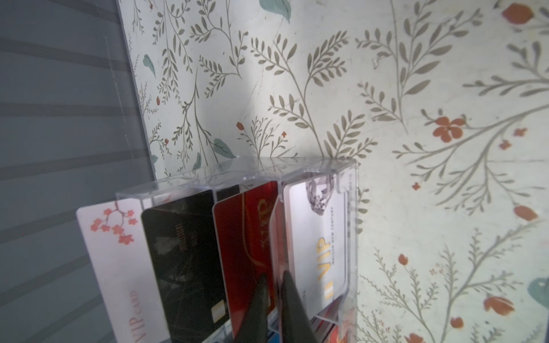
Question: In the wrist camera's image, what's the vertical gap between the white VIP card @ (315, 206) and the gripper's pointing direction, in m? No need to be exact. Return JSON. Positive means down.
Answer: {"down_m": -0.03}

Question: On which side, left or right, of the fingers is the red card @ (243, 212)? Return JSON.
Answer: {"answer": "left"}

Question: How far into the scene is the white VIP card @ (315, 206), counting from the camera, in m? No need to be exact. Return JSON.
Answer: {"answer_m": 0.10}

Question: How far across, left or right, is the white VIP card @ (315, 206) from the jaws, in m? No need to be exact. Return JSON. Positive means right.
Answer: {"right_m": 0.02}

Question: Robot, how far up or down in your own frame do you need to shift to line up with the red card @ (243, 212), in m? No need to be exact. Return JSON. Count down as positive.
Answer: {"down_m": -0.02}

